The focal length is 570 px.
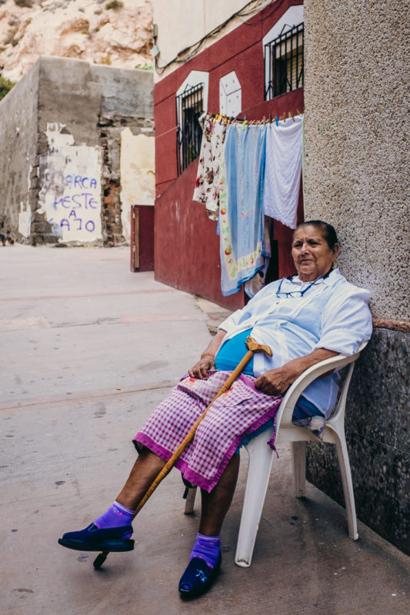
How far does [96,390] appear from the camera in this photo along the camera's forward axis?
4234 millimetres

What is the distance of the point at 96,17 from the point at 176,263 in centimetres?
2846

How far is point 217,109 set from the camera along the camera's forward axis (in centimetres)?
816

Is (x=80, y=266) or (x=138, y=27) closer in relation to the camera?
(x=80, y=266)

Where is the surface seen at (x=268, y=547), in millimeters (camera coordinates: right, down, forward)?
(248, 946, 2250)

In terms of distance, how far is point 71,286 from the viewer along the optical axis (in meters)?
8.75

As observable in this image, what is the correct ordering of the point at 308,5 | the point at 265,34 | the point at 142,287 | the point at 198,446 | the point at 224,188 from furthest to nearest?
the point at 142,287
the point at 265,34
the point at 224,188
the point at 308,5
the point at 198,446

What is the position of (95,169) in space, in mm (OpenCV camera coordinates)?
(-3229, -4054, 16781)

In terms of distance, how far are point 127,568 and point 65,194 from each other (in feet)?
51.3

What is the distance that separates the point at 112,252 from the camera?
1505cm

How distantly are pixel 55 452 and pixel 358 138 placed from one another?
2246mm

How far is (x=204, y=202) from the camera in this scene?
228 inches

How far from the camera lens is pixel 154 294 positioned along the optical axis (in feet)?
27.0

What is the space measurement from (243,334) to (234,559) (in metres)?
0.89

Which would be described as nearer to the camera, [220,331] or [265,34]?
[220,331]

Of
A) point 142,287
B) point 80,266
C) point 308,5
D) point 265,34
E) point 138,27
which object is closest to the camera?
point 308,5

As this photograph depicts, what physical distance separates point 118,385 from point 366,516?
7.90ft

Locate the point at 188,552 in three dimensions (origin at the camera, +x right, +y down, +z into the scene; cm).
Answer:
(-6, 95, 222)

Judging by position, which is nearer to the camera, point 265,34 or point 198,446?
point 198,446

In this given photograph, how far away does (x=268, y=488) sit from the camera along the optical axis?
2.76 metres

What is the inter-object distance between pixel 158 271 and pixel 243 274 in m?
4.41

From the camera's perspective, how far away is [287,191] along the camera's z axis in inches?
186

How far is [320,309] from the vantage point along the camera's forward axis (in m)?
2.40
